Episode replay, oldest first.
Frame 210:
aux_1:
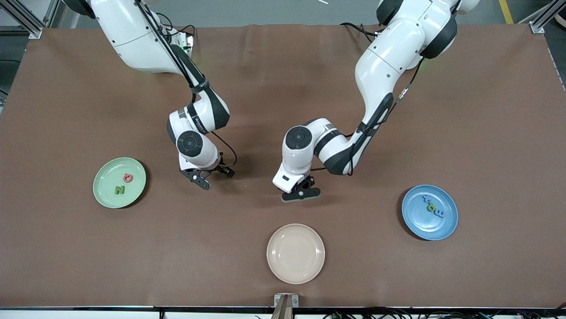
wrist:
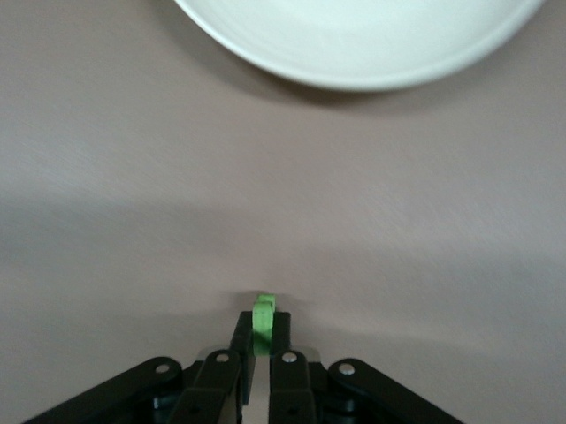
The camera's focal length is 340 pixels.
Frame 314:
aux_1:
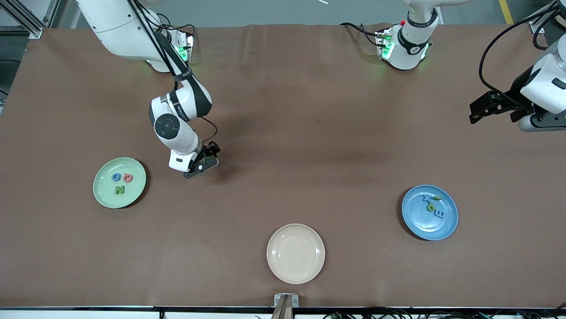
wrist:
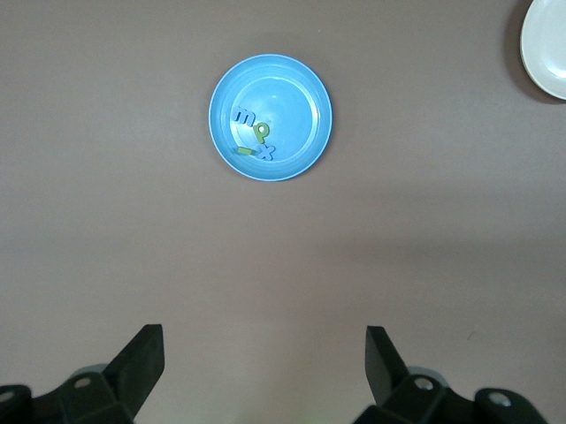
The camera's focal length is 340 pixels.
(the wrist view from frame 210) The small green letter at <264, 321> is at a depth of 15cm.
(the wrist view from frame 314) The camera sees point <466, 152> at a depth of 57cm.
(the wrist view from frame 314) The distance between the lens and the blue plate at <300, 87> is 55cm.
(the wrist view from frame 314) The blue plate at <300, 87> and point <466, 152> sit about 30cm from each other.
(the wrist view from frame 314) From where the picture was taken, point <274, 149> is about 58cm away.
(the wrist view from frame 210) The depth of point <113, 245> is 16cm.
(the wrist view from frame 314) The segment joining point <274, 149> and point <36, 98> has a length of 42cm.
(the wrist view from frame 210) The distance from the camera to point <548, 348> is 17cm.
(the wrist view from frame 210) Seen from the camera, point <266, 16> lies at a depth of 16cm.
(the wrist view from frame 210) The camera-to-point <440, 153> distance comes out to 17cm.
